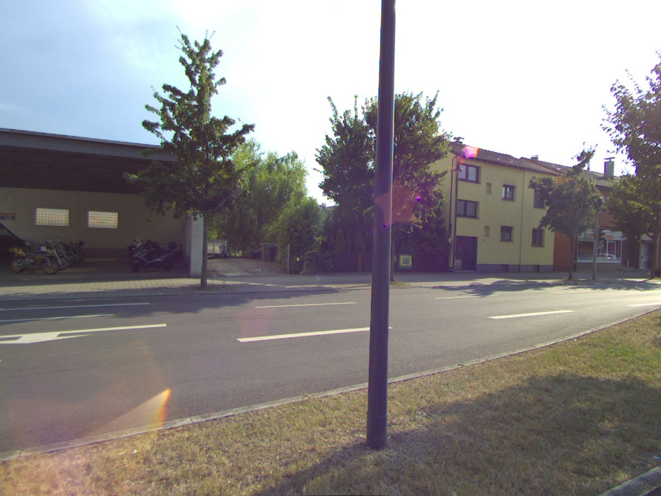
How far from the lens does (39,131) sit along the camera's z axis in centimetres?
1490

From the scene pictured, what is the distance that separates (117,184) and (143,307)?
20326mm

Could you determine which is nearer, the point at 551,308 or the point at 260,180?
the point at 551,308

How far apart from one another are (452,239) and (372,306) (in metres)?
16.4

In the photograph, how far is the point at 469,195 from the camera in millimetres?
25898

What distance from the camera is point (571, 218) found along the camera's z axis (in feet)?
77.1

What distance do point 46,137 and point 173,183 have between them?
5.42 metres

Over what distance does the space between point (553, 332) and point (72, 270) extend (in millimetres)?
18163

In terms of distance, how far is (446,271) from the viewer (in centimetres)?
2355

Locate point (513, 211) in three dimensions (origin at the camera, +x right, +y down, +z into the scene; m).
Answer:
(12.84, -2.43, 28.07)

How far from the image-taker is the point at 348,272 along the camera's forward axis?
21009 millimetres

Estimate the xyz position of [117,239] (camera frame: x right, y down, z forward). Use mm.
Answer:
(-17065, -605, 33429)

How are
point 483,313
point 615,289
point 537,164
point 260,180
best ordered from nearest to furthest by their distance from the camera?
point 483,313 → point 615,289 → point 260,180 → point 537,164

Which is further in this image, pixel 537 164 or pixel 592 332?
pixel 537 164

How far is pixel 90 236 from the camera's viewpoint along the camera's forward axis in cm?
3271

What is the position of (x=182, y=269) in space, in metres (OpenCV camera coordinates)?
(-6.84, 0.96, 19.17)

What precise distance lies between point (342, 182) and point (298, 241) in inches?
304

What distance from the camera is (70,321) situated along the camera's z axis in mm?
7849

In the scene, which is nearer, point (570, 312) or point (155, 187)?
point (570, 312)

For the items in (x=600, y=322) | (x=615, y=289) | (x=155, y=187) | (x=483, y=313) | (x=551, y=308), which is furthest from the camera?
(x=615, y=289)

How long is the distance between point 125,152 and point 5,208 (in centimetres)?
2105

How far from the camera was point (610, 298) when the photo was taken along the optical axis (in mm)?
13032

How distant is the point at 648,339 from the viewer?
6.26 metres
